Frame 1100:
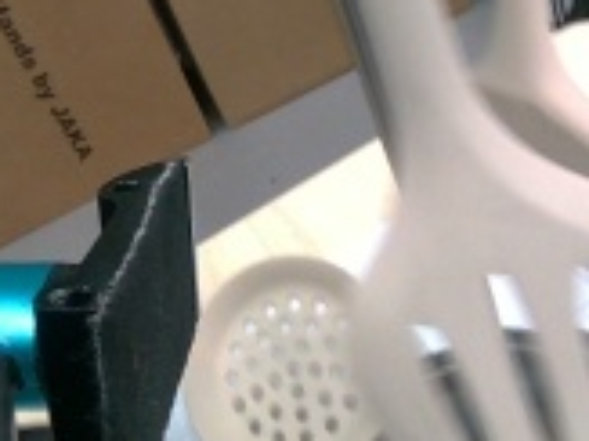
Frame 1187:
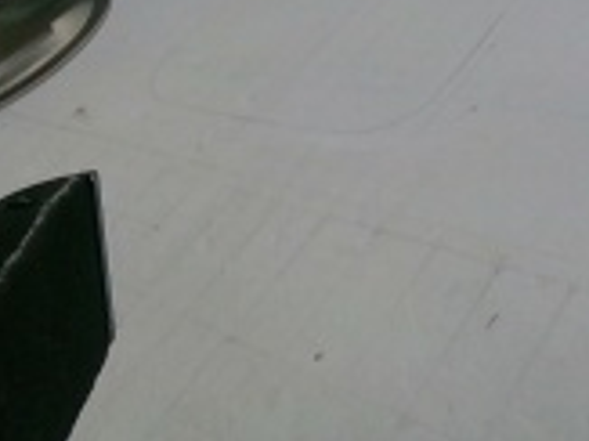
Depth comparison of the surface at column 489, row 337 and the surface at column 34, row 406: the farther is the surface at column 489, row 337.
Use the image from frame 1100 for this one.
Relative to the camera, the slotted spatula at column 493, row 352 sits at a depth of 0.177 m.
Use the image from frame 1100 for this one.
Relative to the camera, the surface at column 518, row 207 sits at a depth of 0.165 m.
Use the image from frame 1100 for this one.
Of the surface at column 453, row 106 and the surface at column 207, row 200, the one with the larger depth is the surface at column 207, row 200.
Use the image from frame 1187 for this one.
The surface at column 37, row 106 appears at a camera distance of 0.366 m.
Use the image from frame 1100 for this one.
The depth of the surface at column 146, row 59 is 1.834 m.
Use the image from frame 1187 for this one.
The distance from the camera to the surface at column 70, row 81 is 0.374 m.
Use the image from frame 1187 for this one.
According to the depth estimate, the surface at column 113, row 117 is 0.333 m from the camera.
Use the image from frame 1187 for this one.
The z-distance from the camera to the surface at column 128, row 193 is 0.287 m.
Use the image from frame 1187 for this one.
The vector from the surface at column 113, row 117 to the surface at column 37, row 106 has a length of 0.055 m.
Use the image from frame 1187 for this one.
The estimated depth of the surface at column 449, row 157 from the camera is 0.237 m.
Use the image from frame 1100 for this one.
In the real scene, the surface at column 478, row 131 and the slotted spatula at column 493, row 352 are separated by 0.051 m, point to point.
